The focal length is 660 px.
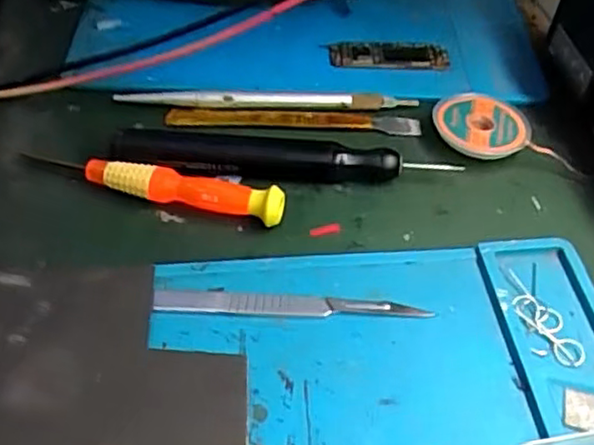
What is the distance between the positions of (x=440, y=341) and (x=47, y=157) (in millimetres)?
181

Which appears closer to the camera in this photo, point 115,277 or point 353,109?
point 115,277

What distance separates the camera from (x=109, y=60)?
30.1 cm

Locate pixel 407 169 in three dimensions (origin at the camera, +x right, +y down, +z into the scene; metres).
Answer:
(0.049, -0.023, 0.289)

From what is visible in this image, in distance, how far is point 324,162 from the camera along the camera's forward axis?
11.18 inches

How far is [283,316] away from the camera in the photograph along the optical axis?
0.244 meters

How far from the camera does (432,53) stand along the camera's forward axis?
0.343m

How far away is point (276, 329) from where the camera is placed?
0.240m

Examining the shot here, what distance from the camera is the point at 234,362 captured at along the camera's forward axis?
0.230 meters

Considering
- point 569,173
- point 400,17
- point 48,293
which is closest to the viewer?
point 48,293

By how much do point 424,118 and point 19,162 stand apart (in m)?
0.184

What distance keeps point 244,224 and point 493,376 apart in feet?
0.372

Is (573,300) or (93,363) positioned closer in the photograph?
(93,363)

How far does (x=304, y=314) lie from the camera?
24.4 cm

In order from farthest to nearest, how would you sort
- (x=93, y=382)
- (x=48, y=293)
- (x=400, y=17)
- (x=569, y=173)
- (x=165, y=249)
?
(x=400, y=17), (x=569, y=173), (x=165, y=249), (x=48, y=293), (x=93, y=382)

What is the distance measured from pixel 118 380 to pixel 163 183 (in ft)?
0.283

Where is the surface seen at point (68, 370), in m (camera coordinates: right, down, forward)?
(-0.074, 0.048, 0.219)

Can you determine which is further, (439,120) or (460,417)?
(439,120)

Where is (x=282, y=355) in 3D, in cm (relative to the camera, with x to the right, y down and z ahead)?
(-0.5, 4.7, 23.3)

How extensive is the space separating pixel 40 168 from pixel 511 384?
0.209 metres

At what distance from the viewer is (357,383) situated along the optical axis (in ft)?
0.741

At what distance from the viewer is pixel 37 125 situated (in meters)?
0.311
